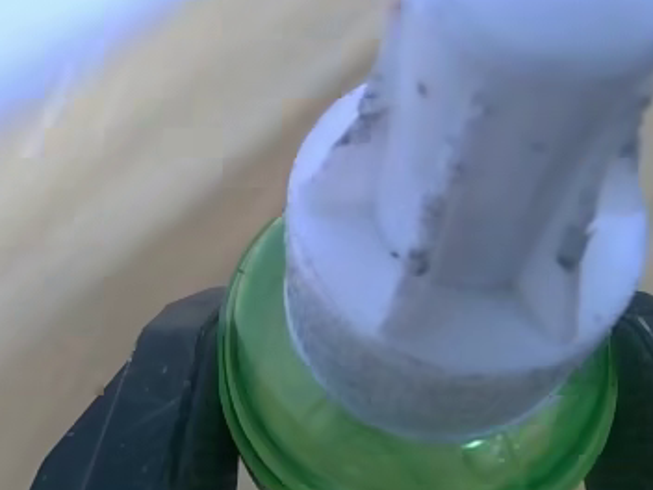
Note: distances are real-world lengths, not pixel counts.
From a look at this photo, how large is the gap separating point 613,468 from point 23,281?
15.7 cm

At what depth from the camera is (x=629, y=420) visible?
0.073 m

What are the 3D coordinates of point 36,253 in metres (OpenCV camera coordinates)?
(-0.077, 0.002, 0.194)

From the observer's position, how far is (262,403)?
0.070m

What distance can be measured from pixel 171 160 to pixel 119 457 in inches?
5.98

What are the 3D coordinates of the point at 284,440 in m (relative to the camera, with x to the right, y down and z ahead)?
(-0.004, 0.018, 0.069)

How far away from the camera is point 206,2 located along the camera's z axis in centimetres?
24.0

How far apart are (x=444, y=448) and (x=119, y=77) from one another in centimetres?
18.9

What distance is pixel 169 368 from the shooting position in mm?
70

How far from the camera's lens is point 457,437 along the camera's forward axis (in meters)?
0.065

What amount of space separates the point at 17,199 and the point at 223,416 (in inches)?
5.98

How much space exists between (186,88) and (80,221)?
0.173 feet

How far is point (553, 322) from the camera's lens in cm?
5.7

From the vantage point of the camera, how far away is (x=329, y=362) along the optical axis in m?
0.062

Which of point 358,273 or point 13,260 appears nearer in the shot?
point 358,273

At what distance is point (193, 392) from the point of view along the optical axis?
68mm

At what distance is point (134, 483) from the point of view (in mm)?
61

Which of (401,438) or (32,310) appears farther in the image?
(32,310)

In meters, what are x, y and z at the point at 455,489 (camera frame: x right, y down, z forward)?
(0.012, 0.022, 0.067)

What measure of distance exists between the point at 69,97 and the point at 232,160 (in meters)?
0.059

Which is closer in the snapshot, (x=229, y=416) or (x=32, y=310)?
(x=229, y=416)
